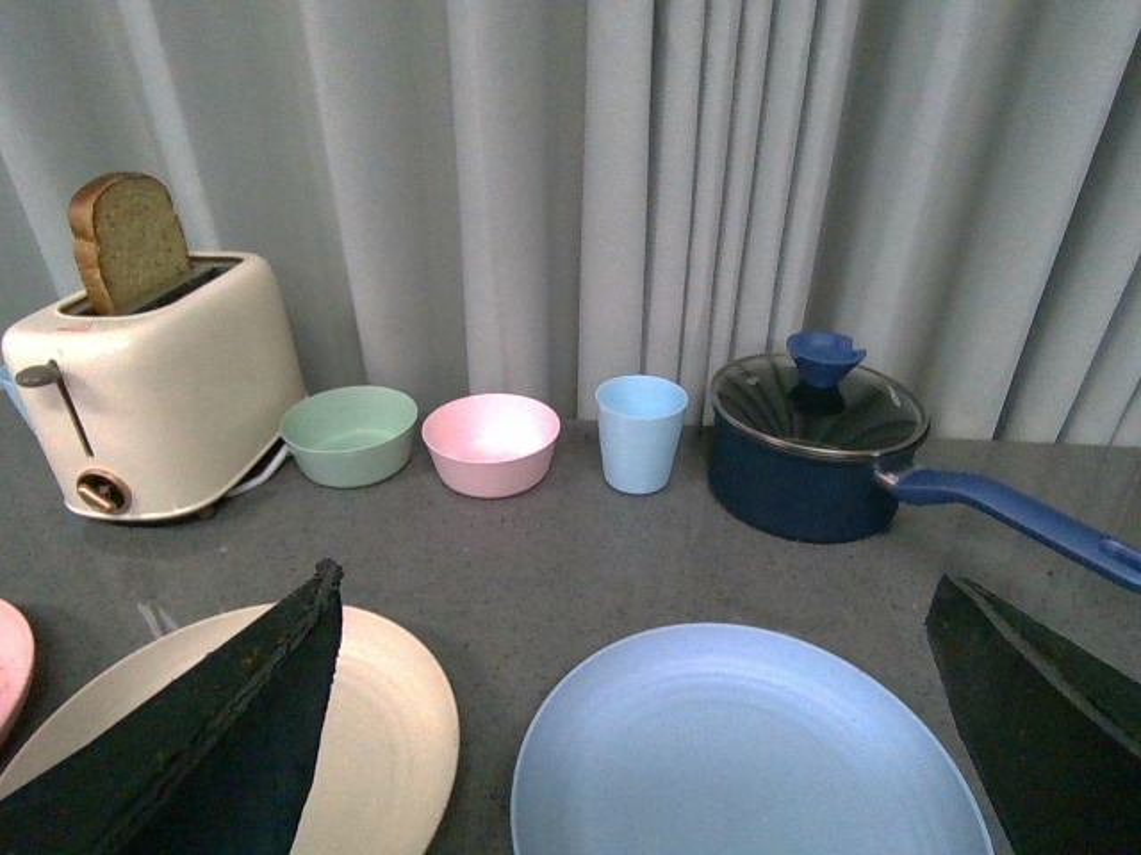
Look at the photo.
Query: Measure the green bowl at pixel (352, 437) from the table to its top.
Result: Its top is 4.2 centimeters up.
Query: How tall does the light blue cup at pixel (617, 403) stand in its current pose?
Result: Its top is 8.0 centimeters up.
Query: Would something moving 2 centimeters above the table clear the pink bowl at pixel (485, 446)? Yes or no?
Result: No.
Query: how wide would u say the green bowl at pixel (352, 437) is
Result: Looks like 10.8 centimeters.
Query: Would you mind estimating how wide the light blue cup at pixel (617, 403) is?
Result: It's about 6.5 centimeters across.
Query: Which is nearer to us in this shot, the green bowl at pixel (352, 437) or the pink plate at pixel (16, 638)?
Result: The nearer one is the pink plate.
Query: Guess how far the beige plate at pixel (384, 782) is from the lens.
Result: Roughly 35.8 centimeters from the viewpoint.
